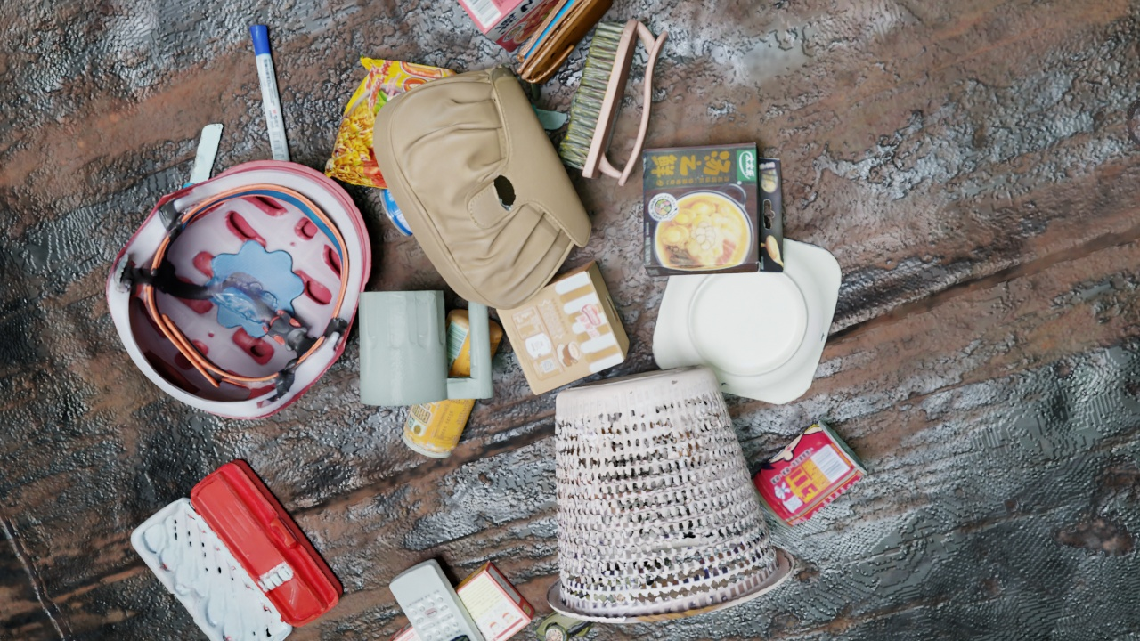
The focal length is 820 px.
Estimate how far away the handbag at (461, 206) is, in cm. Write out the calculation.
Opposite edges: (423, 84), (536, 293)
Real size parallel to the image plane ≈ 20.5 cm
Size in pixels = √((536 − 423)² + (293 − 84)²) = 238 px
Distance = focal length × real size / size in pixels = 820 × 20.5 / 238 = 70.6 cm
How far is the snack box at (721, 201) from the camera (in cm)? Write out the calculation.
Opposite edges: (642, 209), (782, 209)
Real size parallel to the image plane ≈ 12.8 cm
Size in pixels = 782 − 642 = 140 px
Distance = focal length × real size / size in pixels = 820 × 12.8 / 140 = 75.0 cm
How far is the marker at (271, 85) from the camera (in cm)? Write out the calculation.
Opposite edges: (257, 24), (282, 160)
Real size parallel to the image plane ≈ 13.8 cm
Size in pixels = √((282 − 257)² + (160 − 24)²) = 138 px
Distance = focal length × real size / size in pixels = 820 × 13.8 / 138 = 82.0 cm
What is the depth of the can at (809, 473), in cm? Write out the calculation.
Opposite edges: (767, 507), (846, 444)
Real size parallel to the image plane ≈ 9.8 cm
Size in pixels = √((846 − 767)² + (507 − 444)²) = 101 px
Distance = focal length × real size / size in pixels = 820 × 9.8 / 101 = 79.6 cm
